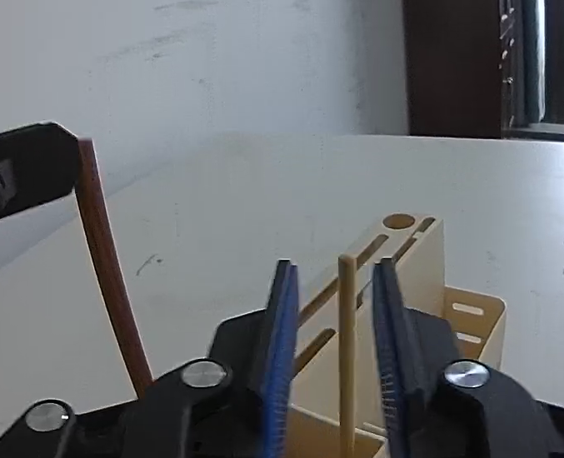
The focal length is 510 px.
The point at column 526, row 191 is at a depth of 61.4 cm.
The point at column 300, row 84 is at a depth of 138.8 cm.
The point at column 134, row 206 is at a depth of 76.6 cm.
The point at column 302, row 22 is at a depth of 134.7 cm.
The point at column 371, row 71 is at a depth of 178.3 cm.
The point at column 135, row 228 is at a depth of 69.6 cm.
The point at column 236, row 336 has a depth from the camera of 10.2 cm.
